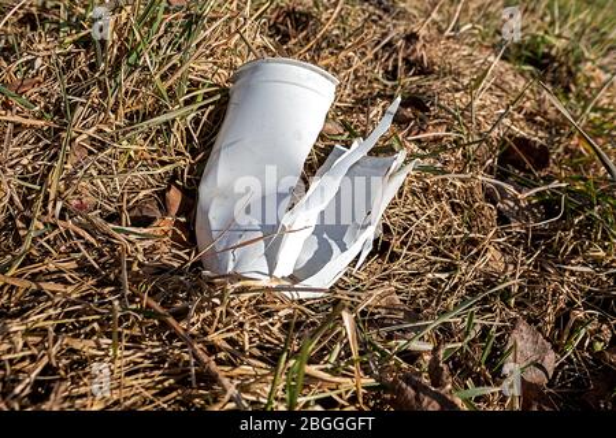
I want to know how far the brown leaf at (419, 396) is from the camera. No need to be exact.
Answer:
approximately 61 centimeters
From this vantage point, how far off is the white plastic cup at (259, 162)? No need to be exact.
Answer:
approximately 68 centimeters
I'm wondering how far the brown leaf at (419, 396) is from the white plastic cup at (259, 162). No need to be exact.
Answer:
approximately 18 centimeters
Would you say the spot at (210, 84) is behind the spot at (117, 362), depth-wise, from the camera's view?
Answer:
yes
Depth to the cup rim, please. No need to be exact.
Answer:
approximately 69 centimeters
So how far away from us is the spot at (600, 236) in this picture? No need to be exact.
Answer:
approximately 76 centimeters
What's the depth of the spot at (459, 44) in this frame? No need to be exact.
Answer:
approximately 91 centimeters
